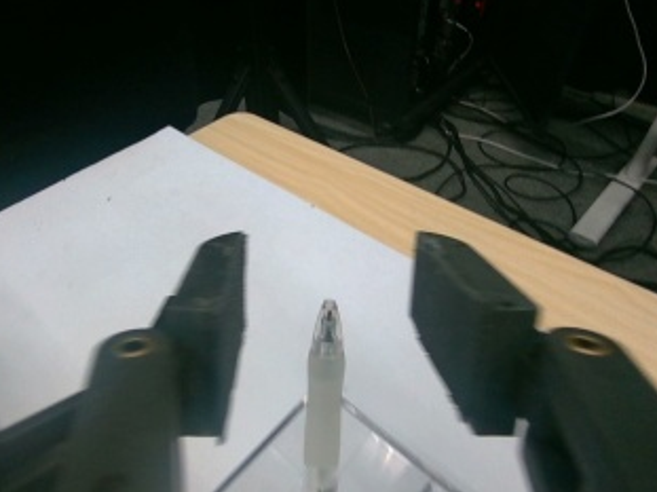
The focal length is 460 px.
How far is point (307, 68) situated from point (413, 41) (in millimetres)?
384

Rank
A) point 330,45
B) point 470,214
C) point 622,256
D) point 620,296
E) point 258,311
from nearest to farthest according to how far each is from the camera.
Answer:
point 258,311 < point 620,296 < point 470,214 < point 622,256 < point 330,45

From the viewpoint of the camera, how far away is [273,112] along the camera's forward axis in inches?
55.19

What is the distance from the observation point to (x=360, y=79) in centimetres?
154.5

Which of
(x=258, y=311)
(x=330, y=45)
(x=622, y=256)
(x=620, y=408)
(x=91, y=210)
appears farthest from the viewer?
(x=330, y=45)

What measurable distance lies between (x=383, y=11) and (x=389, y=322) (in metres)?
1.31

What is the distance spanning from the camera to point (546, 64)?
1421mm

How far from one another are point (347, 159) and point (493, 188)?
108.1cm

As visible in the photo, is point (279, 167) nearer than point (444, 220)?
No

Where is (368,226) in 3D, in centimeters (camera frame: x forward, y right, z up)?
(38.5, 3.2, 1.6)

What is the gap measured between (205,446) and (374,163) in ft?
4.43

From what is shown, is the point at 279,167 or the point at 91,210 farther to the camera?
the point at 279,167

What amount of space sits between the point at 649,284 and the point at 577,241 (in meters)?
0.18

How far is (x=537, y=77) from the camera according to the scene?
1.48 meters

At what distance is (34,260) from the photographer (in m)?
0.33

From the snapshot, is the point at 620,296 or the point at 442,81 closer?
the point at 620,296

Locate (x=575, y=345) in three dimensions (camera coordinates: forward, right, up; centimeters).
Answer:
(7.0, 3.6, -1.5)

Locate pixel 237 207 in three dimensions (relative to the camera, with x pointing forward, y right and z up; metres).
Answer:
(0.371, -0.075, 0.031)

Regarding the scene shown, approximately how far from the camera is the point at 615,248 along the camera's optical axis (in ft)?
4.14

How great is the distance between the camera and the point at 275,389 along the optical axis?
0.26m

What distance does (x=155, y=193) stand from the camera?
0.38 m

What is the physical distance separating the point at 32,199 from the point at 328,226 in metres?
0.26

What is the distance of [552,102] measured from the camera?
141.6 cm
